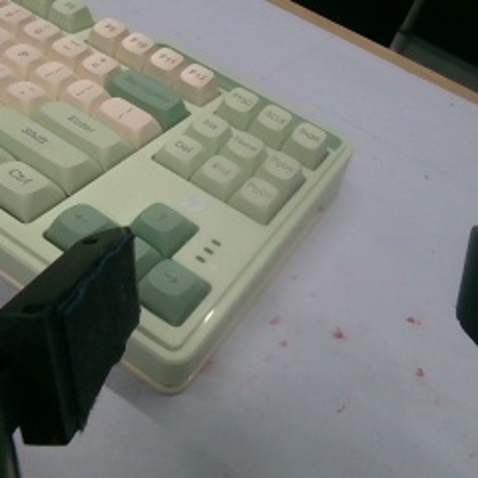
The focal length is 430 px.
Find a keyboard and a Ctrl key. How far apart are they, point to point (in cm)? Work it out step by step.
Keyboard: at (46, 128), depth ≈ 17.7 cm
Ctrl key: at (20, 190), depth ≈ 14.8 cm
Difference in the image plane ≈ 2.9 cm
Depth difference = 17.7 - 14.8 = 2.9 cm
Distance = √(difference in the image plane² + depth difference²) = √(2.9² + 2.9²) = 4.1 cm
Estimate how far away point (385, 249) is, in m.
0.224
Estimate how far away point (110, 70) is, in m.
0.204
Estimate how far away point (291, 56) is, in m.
0.359
